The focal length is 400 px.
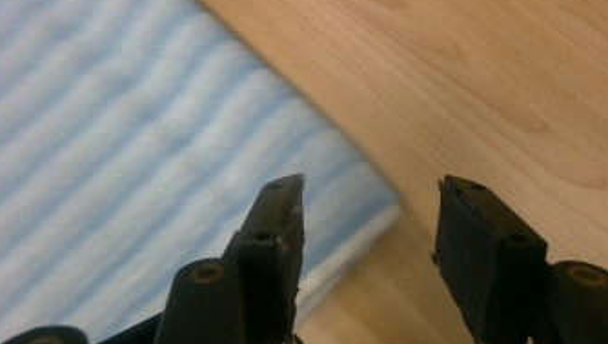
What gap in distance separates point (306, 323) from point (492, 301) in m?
0.100

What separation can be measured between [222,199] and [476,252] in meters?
0.117

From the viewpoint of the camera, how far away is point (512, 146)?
0.163 metres

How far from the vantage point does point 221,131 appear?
0.177 metres

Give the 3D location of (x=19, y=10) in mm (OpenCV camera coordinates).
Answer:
(-134, -76, 200)

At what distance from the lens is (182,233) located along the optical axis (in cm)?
17.0

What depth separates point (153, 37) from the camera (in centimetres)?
19.0

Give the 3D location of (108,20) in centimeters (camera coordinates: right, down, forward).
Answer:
(-9.1, -7.0, 19.4)

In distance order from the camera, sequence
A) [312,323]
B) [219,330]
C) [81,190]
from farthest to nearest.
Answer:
1. [81,190]
2. [312,323]
3. [219,330]

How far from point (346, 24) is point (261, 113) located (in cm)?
5.6

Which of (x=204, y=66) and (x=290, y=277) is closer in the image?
(x=290, y=277)

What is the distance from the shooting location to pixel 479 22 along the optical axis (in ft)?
0.576

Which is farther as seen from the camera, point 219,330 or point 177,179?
point 177,179

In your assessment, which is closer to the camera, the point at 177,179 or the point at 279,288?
the point at 279,288

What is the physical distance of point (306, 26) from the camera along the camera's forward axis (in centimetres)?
18.4

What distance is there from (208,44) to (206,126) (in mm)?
39

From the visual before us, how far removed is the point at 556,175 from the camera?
15.8 cm

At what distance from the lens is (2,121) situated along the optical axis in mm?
189

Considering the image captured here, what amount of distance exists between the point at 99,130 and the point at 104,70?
28mm

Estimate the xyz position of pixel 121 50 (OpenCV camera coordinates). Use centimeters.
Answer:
(-8.4, -5.6, 19.0)

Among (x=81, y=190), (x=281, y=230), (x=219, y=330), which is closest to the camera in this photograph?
(x=219, y=330)

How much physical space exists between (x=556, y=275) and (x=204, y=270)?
0.062 metres

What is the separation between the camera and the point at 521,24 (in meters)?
0.173
